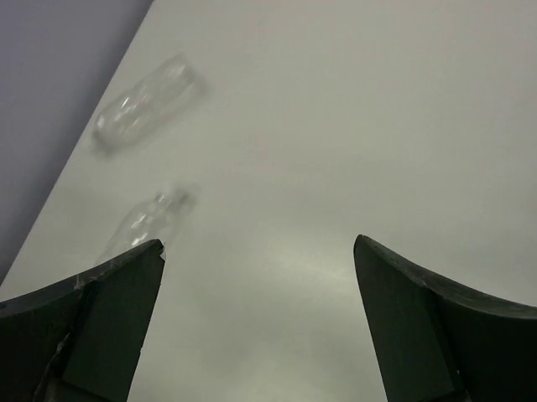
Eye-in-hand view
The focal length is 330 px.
**Approach-axis distance from fingertips to the bottle at pixel (152, 219), please.**
Projected onto the approach axis, the distance from the fingertips to the bottle at pixel (152, 219) comes to 8.4 in.

**What's the horizontal offset of the bottle at pixel (152, 219) from the tool tip in this view?**
I need to move sideways to line up with the bottle at pixel (152, 219), and the move is 6.6 in to the left.

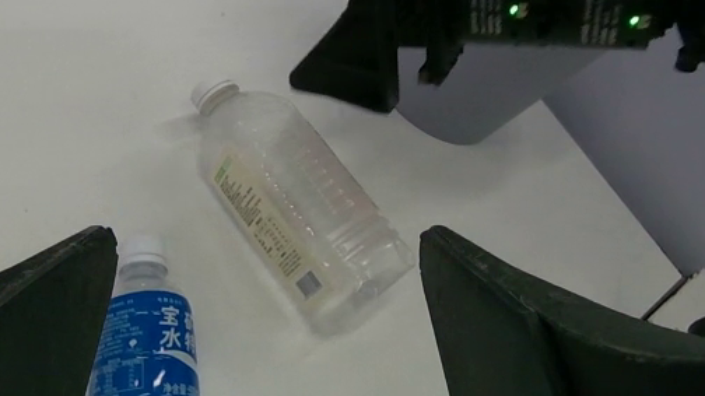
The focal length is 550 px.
**Approach-axis distance from fingertips to the bottle at pixel (305, 214), please.**
Projected onto the approach axis, the distance from the fingertips to the bottle at pixel (305, 214) comes to 6.0 in.

**What's the horizontal offset of the bottle at pixel (305, 214) from the tool tip in this view?**
I need to move sideways to line up with the bottle at pixel (305, 214), and the move is 0.7 in to the right.

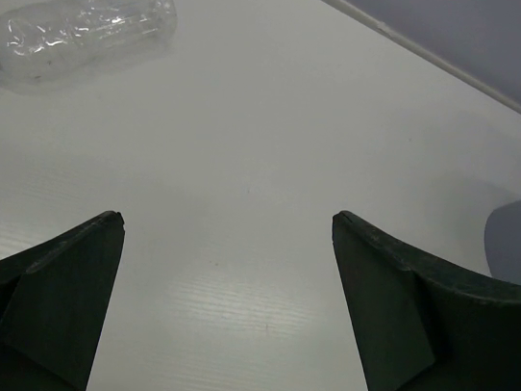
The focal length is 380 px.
**Approach-axis distance from fingertips to the bottle at pixel (38, 40), please.**
Projected onto the approach axis, the distance from the fingertips to the bottle at pixel (38, 40) comes to 8.8 in.

**What's the horizontal offset of the bottle at pixel (38, 40) from the tool tip in this view?**
I need to move sideways to line up with the bottle at pixel (38, 40), and the move is 6.9 in to the left.

